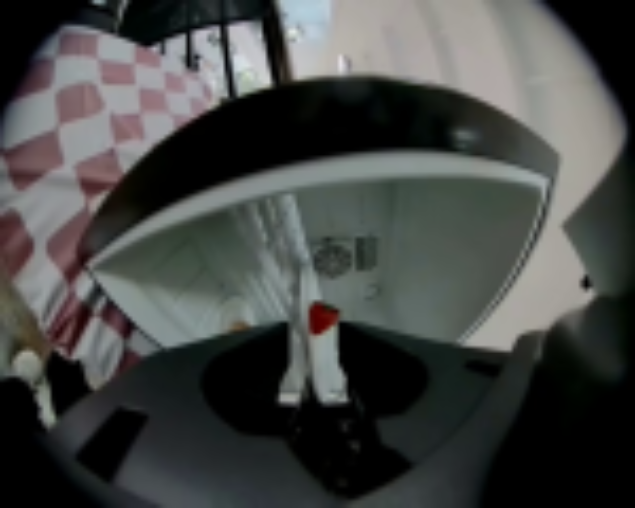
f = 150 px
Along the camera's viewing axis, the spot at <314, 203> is 0.244 metres out.
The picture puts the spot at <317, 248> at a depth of 0.281 metres.
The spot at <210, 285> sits 0.265 metres from the camera.
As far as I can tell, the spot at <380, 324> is 0.333 metres from the camera.
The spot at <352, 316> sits 0.371 metres from the camera.
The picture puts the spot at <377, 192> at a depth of 0.232 metres.
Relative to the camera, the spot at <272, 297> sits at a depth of 0.371 metres.
